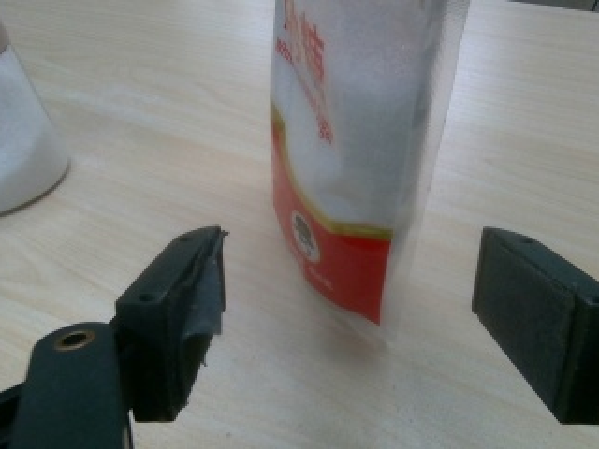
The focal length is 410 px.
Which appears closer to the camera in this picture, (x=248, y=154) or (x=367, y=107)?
(x=367, y=107)

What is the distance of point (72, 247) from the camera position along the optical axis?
8.34 inches

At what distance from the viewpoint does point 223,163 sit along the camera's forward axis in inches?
10.19

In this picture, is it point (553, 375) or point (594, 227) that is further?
point (594, 227)

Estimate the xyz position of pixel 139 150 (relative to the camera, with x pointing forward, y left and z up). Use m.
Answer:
(0.271, 0.105, 0.049)

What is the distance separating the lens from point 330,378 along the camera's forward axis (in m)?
0.159

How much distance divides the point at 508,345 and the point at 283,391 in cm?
9.5

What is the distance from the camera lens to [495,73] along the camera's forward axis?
1.119 feet

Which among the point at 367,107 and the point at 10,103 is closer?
the point at 367,107

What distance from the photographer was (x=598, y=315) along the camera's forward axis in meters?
0.065

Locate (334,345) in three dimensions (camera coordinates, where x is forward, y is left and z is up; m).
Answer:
(0.169, -0.015, -0.050)

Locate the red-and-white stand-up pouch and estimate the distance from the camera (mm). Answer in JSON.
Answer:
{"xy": [356, 141], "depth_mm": 107}

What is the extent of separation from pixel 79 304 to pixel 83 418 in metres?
0.156

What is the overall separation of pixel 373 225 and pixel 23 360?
15.4 centimetres

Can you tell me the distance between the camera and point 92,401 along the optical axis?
0.053 metres

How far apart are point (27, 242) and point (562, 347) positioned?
0.239 metres

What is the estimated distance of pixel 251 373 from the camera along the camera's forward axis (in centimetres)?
16.2

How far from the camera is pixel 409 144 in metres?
0.100
